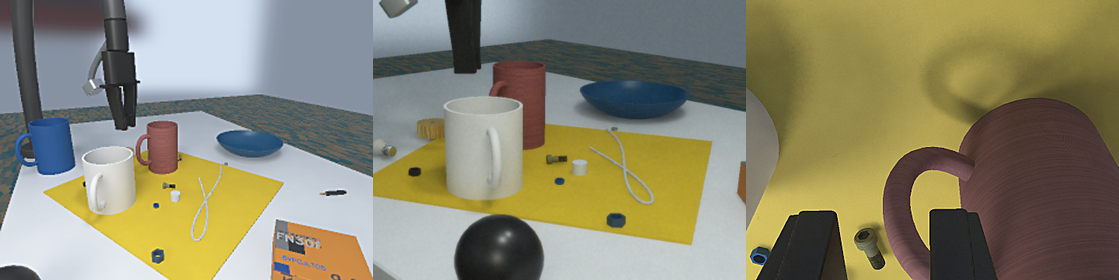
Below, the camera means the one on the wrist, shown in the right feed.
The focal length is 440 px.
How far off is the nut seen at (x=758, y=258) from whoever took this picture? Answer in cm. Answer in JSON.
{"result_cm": 26.1}
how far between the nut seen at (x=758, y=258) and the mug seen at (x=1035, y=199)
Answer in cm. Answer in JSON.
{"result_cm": 18.3}
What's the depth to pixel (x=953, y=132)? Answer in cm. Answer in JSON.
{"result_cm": 21.4}
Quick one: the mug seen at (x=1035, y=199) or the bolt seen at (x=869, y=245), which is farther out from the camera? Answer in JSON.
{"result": "bolt"}
